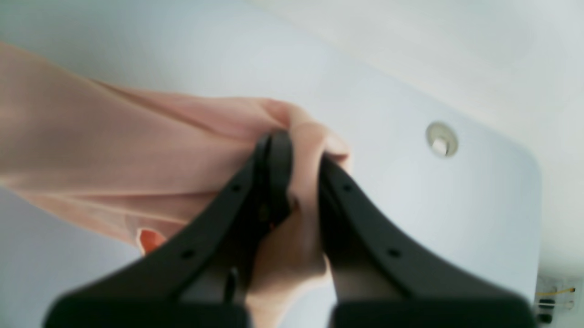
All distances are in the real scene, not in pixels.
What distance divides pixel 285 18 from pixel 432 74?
31.0 centimetres

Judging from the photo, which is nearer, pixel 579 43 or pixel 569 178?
pixel 579 43

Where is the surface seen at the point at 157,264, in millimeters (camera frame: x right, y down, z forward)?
(-29, 22, 54)

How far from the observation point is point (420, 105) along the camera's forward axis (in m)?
0.484

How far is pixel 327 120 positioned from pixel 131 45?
1.084 feet

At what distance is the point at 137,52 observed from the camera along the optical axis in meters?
0.384

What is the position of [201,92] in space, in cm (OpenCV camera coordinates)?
(-14.0, -11.1, 38.5)

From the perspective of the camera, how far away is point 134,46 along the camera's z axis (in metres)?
0.386

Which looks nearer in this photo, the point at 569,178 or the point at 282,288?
the point at 282,288

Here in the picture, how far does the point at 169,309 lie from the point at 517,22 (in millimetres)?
578

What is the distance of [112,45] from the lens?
0.378 meters

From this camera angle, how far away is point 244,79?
0.412 metres

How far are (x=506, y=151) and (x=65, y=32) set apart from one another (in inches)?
31.42

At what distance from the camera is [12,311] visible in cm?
25.0

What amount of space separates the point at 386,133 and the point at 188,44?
1.206 ft

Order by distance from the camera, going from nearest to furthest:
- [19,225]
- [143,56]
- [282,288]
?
[282,288], [19,225], [143,56]

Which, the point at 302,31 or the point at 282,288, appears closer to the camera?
the point at 282,288

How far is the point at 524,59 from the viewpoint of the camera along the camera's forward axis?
1.415 feet

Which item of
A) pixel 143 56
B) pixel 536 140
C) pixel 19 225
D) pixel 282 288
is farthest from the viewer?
pixel 536 140

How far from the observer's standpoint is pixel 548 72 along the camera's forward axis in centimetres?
43.3

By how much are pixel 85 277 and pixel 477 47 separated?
67.6cm

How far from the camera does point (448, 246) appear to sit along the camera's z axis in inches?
15.43

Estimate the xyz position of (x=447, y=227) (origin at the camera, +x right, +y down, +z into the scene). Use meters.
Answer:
(0.251, 0.102, 0.403)
